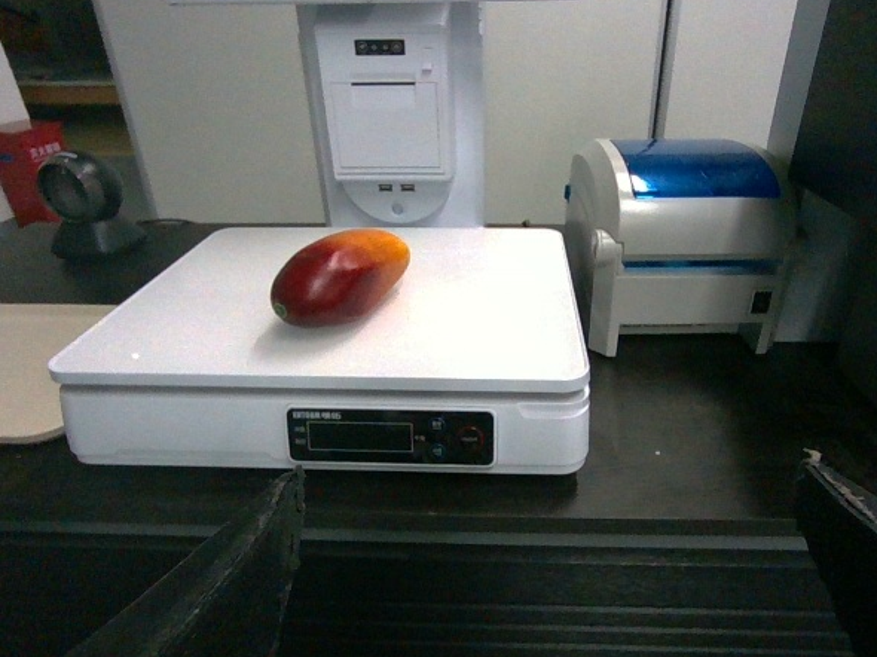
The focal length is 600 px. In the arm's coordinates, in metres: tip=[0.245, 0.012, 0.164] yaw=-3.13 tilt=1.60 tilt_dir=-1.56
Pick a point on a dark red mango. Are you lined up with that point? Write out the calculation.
Dark red mango: at (339, 275)
Going straight down, the gripper lands: below the image
Gap right in the image ≈ -0.111 m
Gap up in the image ≈ 0.298 m
Image right, in the arm's axes = (cos(yaw), sin(yaw)) = (cos(-3.13), sin(-3.13)) = (-1.000, -0.012)
Image up, in the arm's axes = (-sin(yaw), cos(yaw)) = (0.012, -1.000)
Move = gap right × image right + gap up × image up = -0.111 × (-1.000, -0.012) + 0.298 × (0.012, -1.000) = (0.115, -0.297) m
New position = tip + move = (0.245, 0.012) + (0.115, -0.297) = (0.360, -0.285) m
Distance to move = √(0.115² + (-0.297)²) = 0.318 m
Lined up (within 0.02 m)? 0.318 ≥ 0.02, so no
